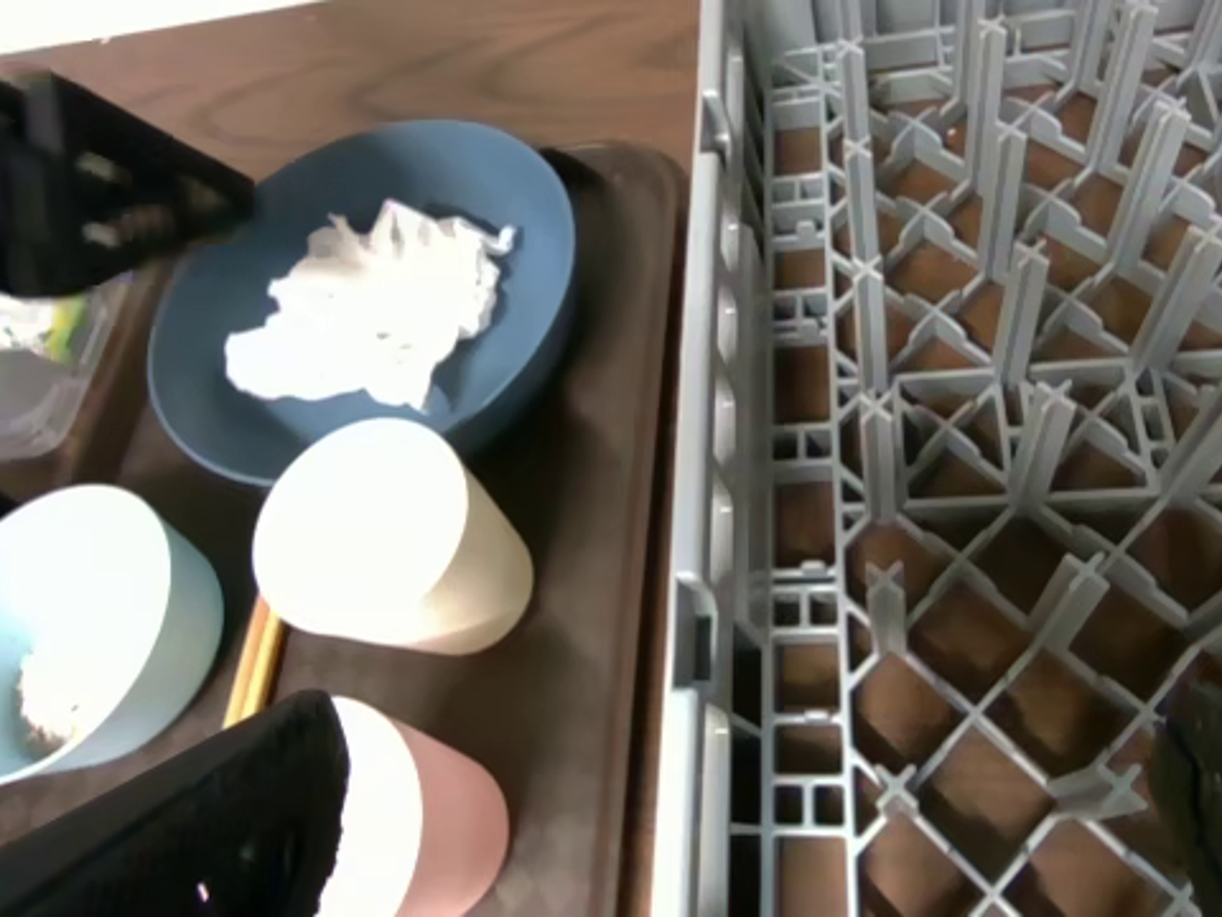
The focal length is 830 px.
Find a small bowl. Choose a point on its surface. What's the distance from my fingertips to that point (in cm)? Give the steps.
Where the fingertips would meet: at (733, 759), depth ≈ 9.5 cm
Small bowl: at (77, 571), depth ≈ 36.2 cm
Forward = object depth - fingertip depth = 36.2 - 9.5 = 26.7 cm
Right of the fingertips ≈ -29.1 cm
Down from the fingertips ≈ 1.7 cm
Distance = √(forward² + right² + down²) = √(26.7² + (-29.1)² + 1.7²) = 39.5 cm
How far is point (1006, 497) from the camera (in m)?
0.308
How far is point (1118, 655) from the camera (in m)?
0.288
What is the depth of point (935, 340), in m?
0.347
